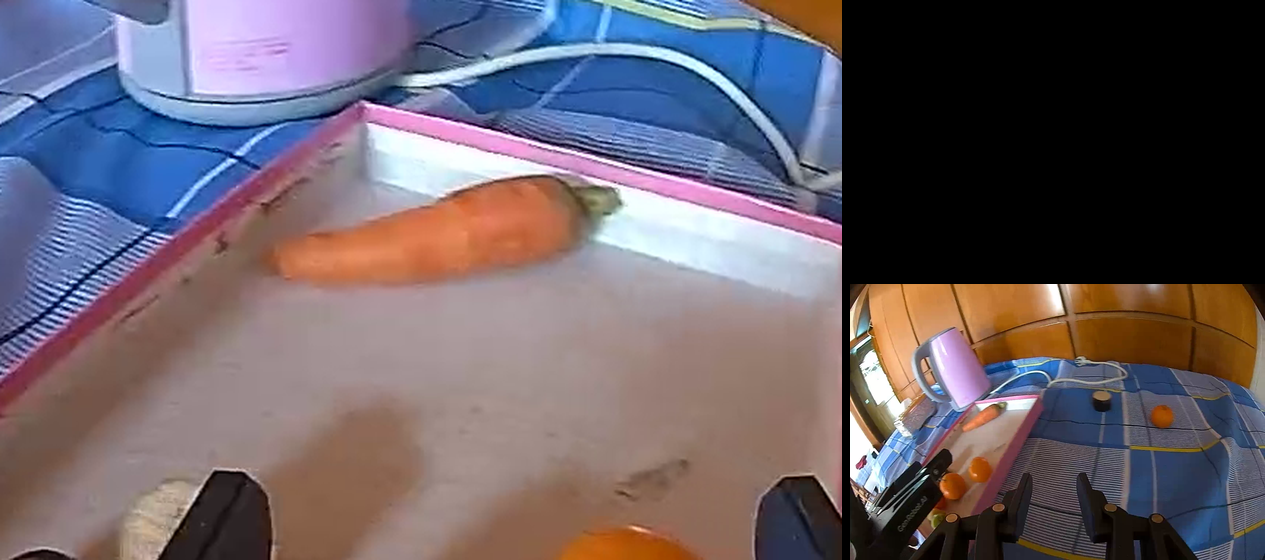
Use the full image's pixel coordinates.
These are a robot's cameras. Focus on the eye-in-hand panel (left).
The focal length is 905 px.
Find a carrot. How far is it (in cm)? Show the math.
Location: (439, 232)
Edges: (300, 283), (615, 193)
Size in pixels = √((615 − 300)² + (283 − 193)²) = 328 px
Actual size ≈ 11.1 cm
Depth = focal length × actual size ÷ size in pixels = 905 × 11.1 ÷ 328 = 30.6 cm
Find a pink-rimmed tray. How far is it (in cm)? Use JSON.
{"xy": [838, 342], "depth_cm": 26.8}
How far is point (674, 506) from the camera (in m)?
0.22
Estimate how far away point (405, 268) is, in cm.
28.0
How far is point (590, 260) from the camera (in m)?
0.31
